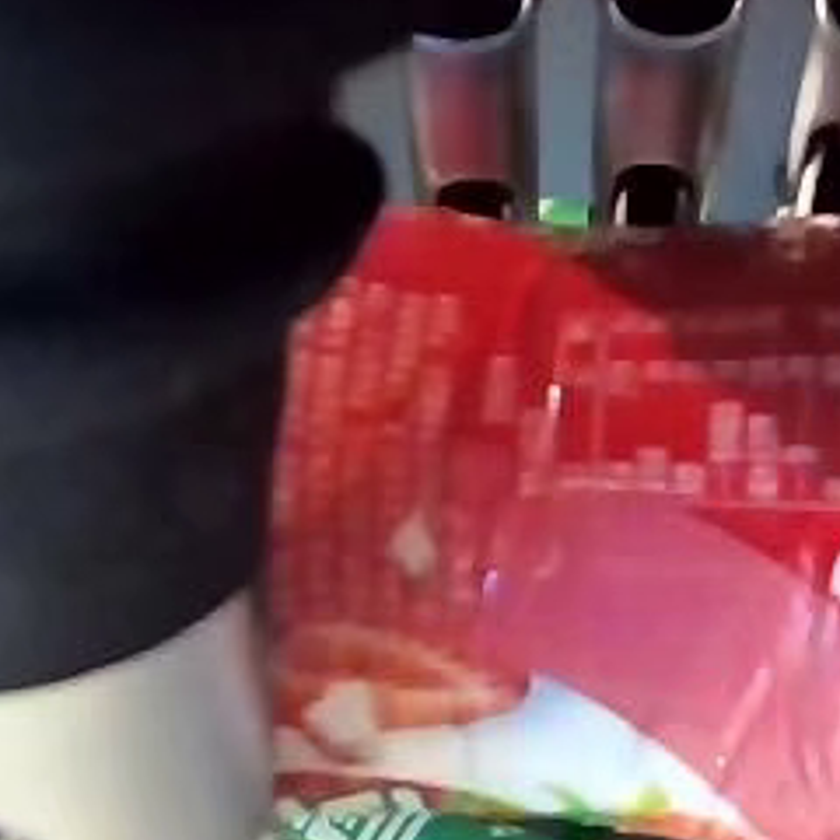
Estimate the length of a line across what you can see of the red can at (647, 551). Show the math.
Real size ≈ 5.5 cm
Edge pixels: (645, 829), (650, 234)
Apparent size = √((650 - 645)² + (829 - 234)²) = 595 px
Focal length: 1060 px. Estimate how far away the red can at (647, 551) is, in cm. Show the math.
Depth = focal length · real size / apparent size = 1060 · 5.5 / 595 = 9.8 cm
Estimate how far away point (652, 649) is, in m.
0.091
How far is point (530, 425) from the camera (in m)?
0.095
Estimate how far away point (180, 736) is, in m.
0.071
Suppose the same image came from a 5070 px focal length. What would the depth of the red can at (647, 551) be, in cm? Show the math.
Depth = focal length · real size / apparent size = 5070 · 5.5 / 595 = 46.9 cm
